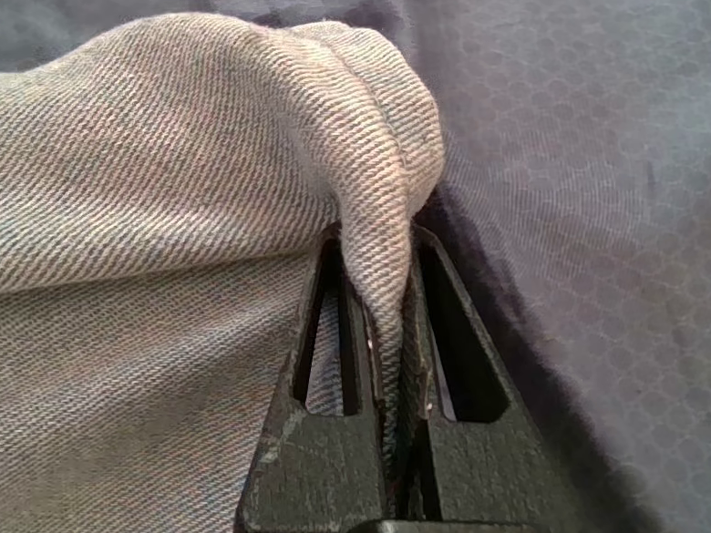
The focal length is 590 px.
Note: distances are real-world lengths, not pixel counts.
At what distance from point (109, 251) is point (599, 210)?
152 millimetres

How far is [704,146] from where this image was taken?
7.96 inches

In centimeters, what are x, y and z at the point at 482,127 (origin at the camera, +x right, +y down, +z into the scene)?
(4.3, -4.8, 20.3)

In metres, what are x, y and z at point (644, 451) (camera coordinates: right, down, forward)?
(0.080, 0.052, 0.168)

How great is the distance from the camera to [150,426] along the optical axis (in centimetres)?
14.4

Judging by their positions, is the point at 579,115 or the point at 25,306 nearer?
the point at 25,306

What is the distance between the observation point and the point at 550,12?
214mm

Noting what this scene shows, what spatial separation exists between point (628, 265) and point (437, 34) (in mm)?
104

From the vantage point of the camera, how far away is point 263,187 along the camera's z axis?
149 mm

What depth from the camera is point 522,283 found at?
7.25 inches

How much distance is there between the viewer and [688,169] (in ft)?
0.660

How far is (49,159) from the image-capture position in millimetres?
152

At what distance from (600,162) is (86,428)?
17.7 centimetres

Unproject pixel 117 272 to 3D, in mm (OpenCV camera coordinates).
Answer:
(-63, 2, 150)

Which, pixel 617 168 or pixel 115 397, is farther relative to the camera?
pixel 617 168

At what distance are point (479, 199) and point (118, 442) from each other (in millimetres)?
129

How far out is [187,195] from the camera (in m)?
0.154

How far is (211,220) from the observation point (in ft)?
0.501

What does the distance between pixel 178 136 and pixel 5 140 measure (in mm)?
46

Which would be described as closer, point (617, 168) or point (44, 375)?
point (44, 375)

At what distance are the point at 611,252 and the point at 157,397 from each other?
0.474ft
